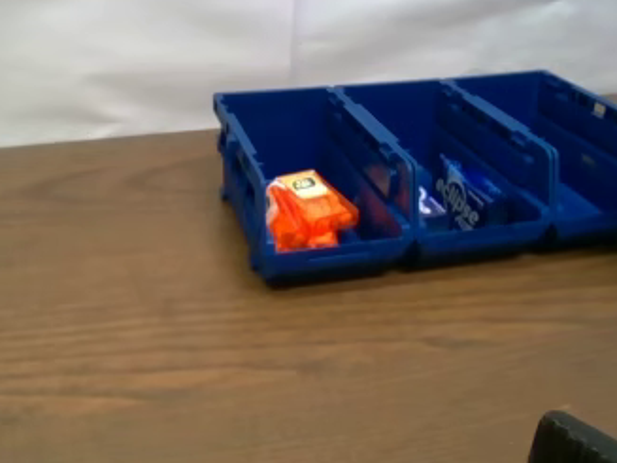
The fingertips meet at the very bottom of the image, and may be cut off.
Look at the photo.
How far apart are the jaw tips and the tray @ <444, 165>? Use cm. 43.2 cm
In order to align with the orange candies @ <310, 208>, should the arm translate left or right? right
Going 10 cm along the direction the fingers point: short of the orange candies @ <310, 208> still? yep
